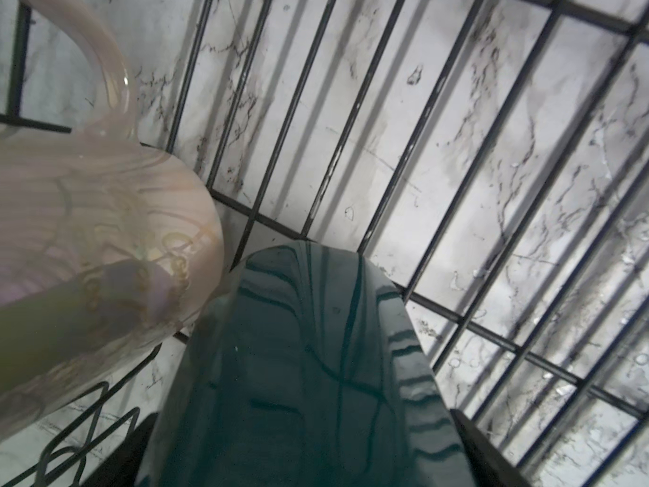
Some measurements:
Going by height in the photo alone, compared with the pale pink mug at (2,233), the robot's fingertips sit lower.
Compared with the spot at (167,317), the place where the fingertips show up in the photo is lower.
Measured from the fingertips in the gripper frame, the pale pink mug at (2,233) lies 6.4 cm to the left, 5.9 cm up and 0.1 cm forward.
